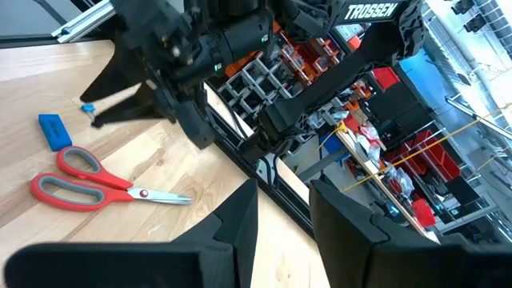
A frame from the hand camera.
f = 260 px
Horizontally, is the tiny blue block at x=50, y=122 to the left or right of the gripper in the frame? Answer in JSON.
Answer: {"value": "left"}
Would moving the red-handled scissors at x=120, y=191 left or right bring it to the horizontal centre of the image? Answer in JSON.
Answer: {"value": "right"}
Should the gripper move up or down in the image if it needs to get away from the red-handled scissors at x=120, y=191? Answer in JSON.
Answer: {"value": "up"}
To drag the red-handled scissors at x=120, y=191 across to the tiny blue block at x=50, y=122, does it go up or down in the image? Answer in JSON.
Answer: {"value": "up"}
